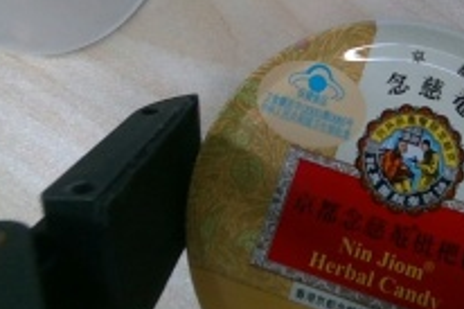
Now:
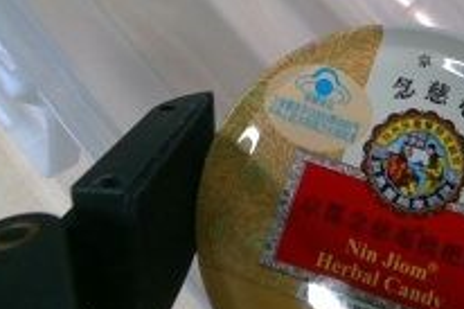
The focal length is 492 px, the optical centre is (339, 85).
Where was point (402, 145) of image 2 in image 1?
moved
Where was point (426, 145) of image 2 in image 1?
moved
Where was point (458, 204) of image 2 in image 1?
moved
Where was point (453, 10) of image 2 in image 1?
out of view
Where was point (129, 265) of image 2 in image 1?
on the gripper
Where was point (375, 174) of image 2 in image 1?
moved
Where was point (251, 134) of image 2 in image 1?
moved
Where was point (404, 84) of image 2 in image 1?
moved
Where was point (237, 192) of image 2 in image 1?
moved
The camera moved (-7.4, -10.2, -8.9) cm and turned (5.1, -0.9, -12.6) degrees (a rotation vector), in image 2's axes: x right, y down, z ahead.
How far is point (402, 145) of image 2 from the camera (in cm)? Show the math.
Same point in image 1: it moved, so can't triangulate
Depth by eye ≈ 7.2 cm
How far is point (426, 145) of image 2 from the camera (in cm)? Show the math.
Same point in image 1: it moved, so can't triangulate
Depth by eye ≈ 7.2 cm
